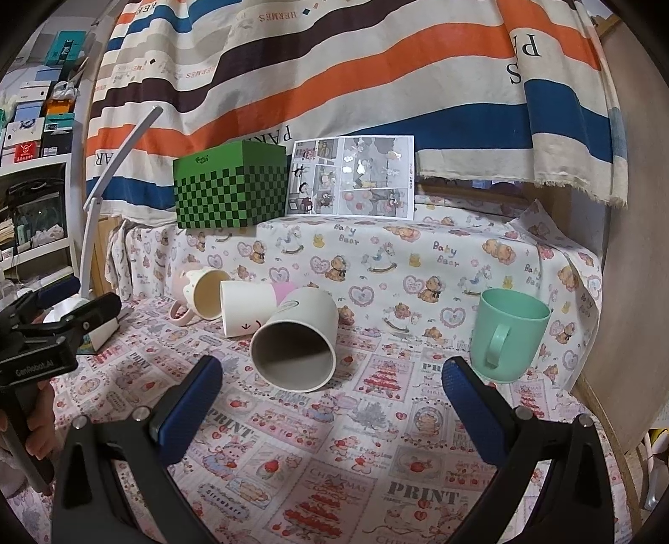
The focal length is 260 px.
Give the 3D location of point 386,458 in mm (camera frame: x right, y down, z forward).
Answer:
(41, 146, 163)

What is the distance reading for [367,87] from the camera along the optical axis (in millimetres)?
379

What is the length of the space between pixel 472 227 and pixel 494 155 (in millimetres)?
123

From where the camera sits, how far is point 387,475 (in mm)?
147

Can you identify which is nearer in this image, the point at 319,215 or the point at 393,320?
the point at 393,320

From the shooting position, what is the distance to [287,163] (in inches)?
18.36

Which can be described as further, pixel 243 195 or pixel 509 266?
pixel 243 195

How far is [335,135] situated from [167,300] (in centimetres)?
46.7

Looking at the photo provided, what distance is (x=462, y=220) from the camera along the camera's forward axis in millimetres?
378

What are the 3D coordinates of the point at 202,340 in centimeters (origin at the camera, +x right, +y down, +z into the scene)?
(-18.8, 9.6, 32.7)

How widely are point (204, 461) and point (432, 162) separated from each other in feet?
1.544

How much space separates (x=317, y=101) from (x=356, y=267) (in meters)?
0.329

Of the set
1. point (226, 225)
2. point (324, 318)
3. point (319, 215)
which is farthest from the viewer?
point (319, 215)

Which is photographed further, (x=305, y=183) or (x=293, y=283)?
(x=305, y=183)

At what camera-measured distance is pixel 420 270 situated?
0.324 metres

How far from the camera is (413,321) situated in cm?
34.8

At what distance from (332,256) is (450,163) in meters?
0.226

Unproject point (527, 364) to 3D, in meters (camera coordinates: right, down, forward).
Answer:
(0.218, 0.102, 0.220)

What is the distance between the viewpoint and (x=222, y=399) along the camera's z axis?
8.75 inches

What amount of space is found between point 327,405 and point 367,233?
212mm

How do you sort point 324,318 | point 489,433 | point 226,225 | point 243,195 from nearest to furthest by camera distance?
point 489,433, point 324,318, point 243,195, point 226,225

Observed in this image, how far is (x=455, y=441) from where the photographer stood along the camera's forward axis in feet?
0.562

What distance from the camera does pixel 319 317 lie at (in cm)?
25.0
